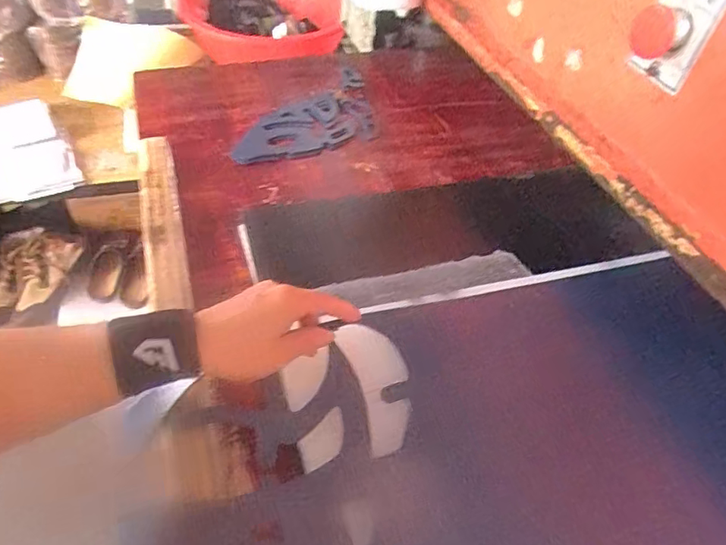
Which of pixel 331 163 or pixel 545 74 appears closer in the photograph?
pixel 545 74

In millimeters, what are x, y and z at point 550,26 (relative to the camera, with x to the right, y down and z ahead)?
(197, -259, 561)

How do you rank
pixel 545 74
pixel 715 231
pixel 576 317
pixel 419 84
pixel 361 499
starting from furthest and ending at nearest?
1. pixel 419 84
2. pixel 545 74
3. pixel 576 317
4. pixel 715 231
5. pixel 361 499

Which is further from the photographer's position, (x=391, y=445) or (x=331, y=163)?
(x=331, y=163)

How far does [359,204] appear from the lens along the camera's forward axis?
2.000ft

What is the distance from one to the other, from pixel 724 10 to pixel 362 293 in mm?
350

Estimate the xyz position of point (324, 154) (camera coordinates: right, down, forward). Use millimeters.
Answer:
(-52, -155, 685)

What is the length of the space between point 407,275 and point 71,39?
1.00 m

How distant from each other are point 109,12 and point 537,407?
1174 millimetres

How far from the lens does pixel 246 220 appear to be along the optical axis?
0.59 meters

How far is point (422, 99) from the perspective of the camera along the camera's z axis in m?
0.82

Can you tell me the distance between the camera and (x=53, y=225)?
48.84 inches

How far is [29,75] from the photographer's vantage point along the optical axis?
1115 mm

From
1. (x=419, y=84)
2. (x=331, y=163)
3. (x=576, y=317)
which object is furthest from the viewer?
(x=419, y=84)

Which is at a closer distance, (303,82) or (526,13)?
(526,13)

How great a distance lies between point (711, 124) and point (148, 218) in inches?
20.27

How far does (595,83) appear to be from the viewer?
50.8cm

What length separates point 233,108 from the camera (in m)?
0.75

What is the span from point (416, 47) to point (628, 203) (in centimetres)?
59.0

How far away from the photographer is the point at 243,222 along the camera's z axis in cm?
58.6

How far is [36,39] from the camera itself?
106.8 centimetres

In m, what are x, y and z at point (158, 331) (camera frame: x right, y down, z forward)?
(-0.134, 0.039, 0.334)

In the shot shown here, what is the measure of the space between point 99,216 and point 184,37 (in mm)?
499
